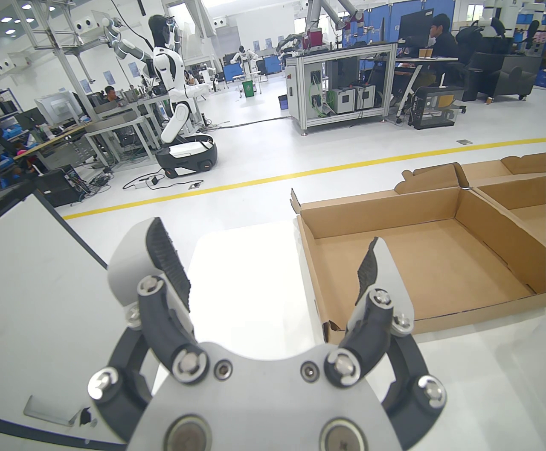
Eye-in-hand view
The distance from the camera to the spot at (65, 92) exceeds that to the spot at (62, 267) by 2.4 meters.
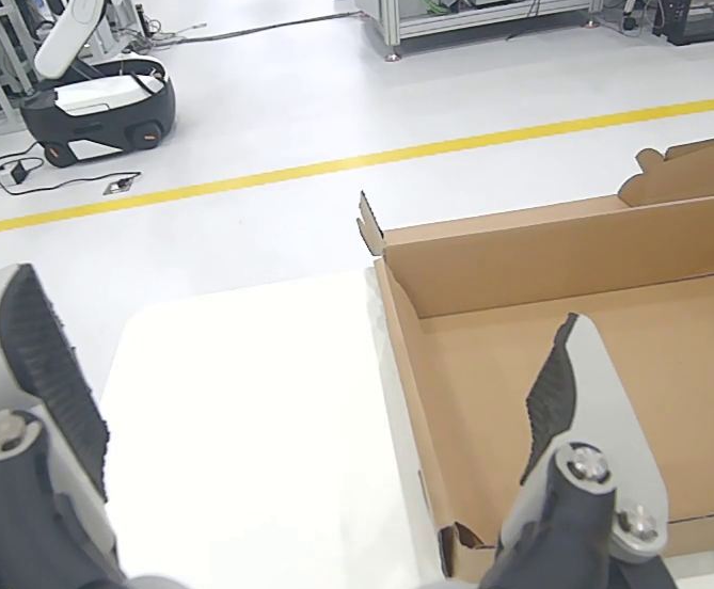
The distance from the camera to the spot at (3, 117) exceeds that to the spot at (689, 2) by 0.5 meters.
